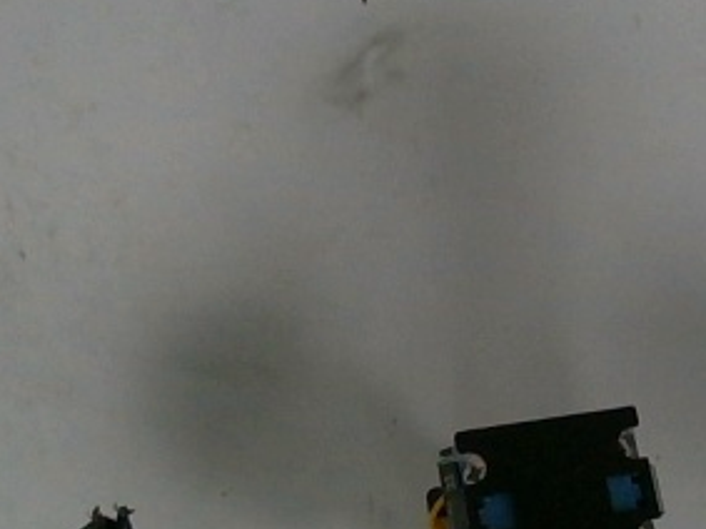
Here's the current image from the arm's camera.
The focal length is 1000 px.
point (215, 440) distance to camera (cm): 25
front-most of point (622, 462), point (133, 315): point (622, 462)
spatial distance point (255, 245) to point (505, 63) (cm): 9
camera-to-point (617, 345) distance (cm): 25
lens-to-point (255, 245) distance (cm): 27
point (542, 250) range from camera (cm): 26
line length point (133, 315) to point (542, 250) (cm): 11
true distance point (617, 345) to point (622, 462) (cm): 9
